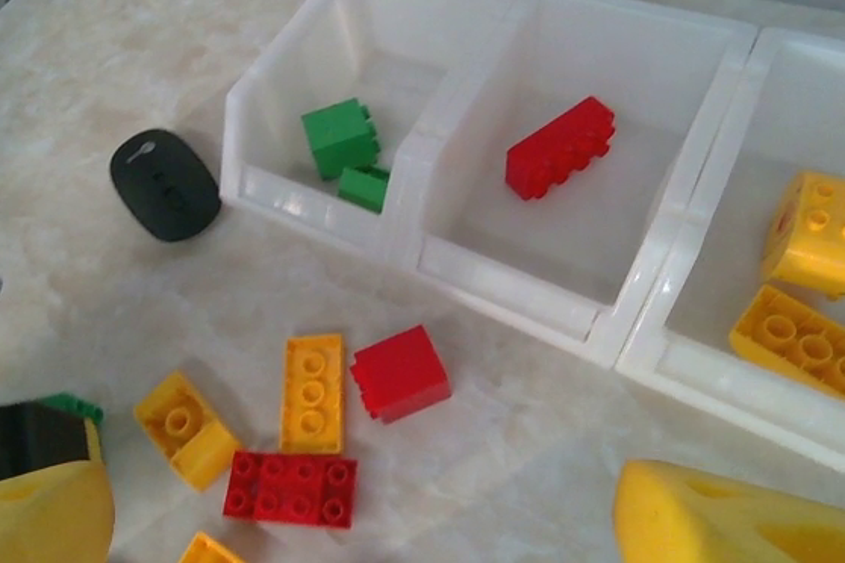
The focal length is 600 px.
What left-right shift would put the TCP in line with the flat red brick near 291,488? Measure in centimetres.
Left by 3.3 cm

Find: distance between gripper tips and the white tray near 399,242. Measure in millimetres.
224 mm

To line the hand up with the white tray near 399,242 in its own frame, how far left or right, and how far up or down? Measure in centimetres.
Right by 2.0 cm; down by 5.2 cm

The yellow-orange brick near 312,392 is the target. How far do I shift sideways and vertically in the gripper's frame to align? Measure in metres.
Left by 0.025 m; down by 0.127 m

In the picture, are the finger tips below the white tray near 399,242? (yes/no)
Yes

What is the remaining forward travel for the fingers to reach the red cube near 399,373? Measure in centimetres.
17.1 cm

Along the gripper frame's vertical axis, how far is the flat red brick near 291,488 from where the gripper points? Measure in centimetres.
Down by 14.8 cm

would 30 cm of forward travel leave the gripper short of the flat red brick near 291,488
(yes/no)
No

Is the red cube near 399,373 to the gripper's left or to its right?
Right

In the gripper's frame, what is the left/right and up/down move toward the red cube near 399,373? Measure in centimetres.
Right by 1.9 cm; down by 10.1 cm

